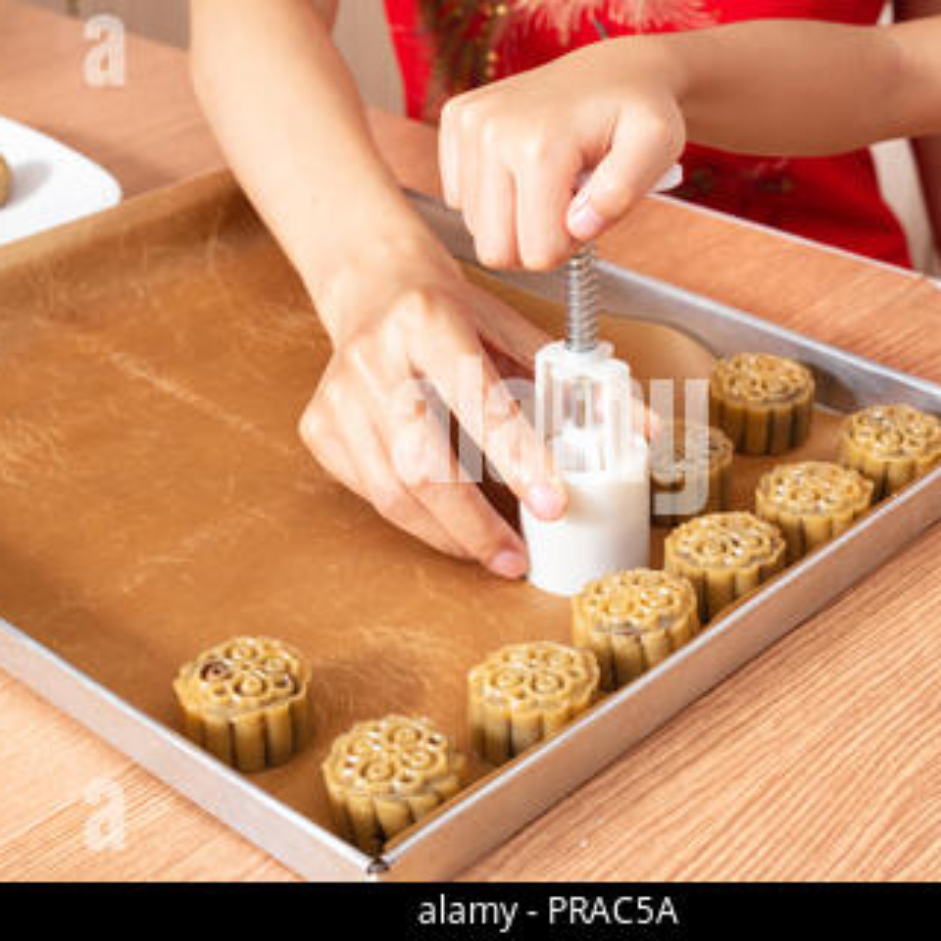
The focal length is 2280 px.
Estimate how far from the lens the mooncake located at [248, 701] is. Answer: ~69.3 cm.
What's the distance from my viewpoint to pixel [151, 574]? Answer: ~78.8 cm.
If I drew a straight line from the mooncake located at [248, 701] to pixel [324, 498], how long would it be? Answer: ~14.9 cm.
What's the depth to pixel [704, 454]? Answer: ~80.8 cm.
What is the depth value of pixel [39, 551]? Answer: ~80.0 cm.
